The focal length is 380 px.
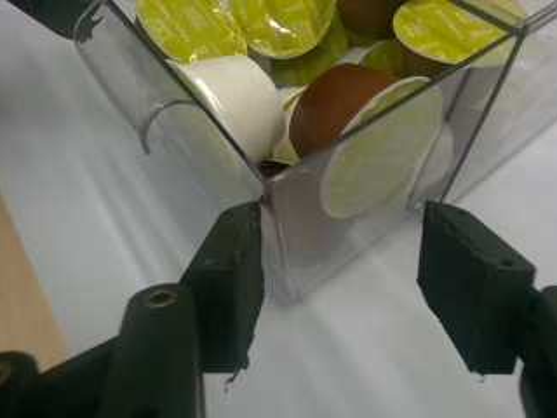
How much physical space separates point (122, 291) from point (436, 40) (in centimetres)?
18.1

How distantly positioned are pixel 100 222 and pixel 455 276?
0.620 feet

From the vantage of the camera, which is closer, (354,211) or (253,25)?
(354,211)

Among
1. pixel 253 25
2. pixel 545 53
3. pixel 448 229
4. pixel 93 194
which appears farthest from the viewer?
pixel 93 194

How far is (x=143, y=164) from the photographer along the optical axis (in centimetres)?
23.2

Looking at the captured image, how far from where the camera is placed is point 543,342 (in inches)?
2.35

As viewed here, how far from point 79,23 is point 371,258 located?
169mm

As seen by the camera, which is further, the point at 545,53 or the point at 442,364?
the point at 442,364

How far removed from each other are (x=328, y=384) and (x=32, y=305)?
159 mm

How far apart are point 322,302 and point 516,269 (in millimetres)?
118

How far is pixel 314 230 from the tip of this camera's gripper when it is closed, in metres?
0.022

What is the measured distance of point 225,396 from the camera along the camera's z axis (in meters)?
0.160

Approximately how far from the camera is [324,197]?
120 mm

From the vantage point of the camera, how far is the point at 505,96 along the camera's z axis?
0.135 metres

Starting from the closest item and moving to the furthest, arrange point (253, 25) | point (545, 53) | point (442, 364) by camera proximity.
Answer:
point (545, 53) → point (442, 364) → point (253, 25)

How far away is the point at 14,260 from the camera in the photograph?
226 mm

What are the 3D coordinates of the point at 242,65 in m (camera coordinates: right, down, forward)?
(-0.014, -0.058, 0.155)

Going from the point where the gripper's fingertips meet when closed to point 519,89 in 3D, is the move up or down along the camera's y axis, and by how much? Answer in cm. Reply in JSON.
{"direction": "up", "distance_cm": 5.2}

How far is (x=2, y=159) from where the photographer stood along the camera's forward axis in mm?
244

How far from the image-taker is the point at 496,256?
0.070 metres

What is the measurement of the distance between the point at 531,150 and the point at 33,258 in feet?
0.927

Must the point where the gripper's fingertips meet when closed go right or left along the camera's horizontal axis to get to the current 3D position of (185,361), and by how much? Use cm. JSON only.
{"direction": "left", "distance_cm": 3.1}

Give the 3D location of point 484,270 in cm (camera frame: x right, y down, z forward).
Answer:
(3.9, 1.2, 6.9)

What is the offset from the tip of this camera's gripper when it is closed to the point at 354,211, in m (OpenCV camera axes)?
(0.011, -0.005, 0.031)

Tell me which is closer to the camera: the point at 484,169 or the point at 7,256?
the point at 484,169

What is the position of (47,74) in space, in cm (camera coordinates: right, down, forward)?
(-16.6, -9.8, 28.6)

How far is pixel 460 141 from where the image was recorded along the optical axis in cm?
14.3
